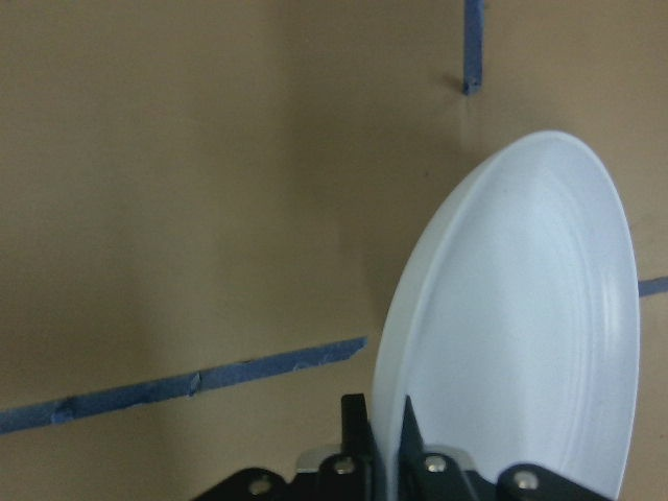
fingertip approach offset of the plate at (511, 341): 50 mm
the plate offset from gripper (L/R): 62 mm right
